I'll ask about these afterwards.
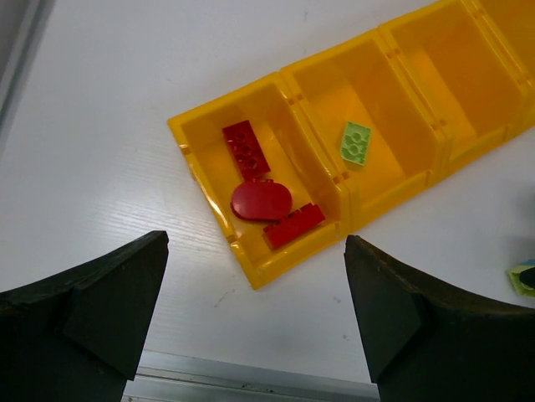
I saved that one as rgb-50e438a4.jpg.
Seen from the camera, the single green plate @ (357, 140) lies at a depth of 38.0 centimeters.
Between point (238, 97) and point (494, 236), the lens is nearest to point (238, 97).
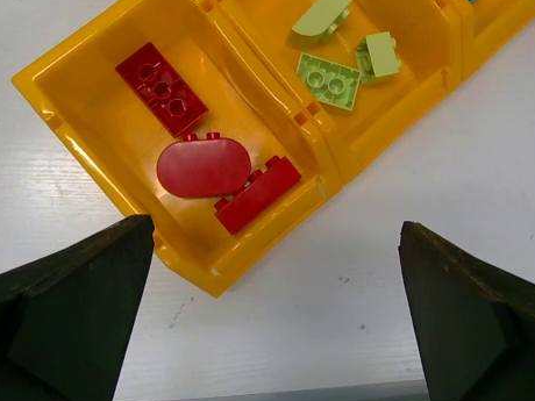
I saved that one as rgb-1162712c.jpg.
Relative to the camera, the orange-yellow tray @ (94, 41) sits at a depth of 26.6 centimeters.
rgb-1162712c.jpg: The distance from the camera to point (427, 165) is 36.2 centimeters.
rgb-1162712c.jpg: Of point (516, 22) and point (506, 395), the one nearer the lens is point (506, 395).
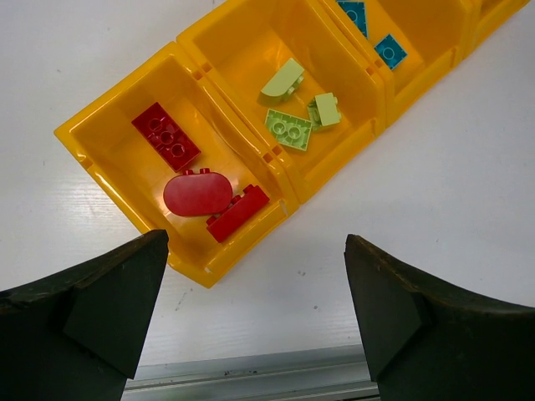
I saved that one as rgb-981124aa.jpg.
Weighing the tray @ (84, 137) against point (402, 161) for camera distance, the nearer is the tray @ (84, 137).
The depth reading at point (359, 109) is 32.8 centimeters.
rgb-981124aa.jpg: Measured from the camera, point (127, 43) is 33.2 centimeters away.
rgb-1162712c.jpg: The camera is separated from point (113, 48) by 28.9 centimeters.
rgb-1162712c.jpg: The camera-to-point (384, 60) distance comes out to 32.3 centimeters.
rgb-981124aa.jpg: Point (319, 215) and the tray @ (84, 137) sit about 23.3 centimeters from each other.
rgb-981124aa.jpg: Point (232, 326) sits 34.0 centimeters from the camera.
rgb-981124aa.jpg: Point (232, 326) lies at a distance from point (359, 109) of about 25.6 centimeters.
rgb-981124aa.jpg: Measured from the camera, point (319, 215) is 35.7 centimeters away.
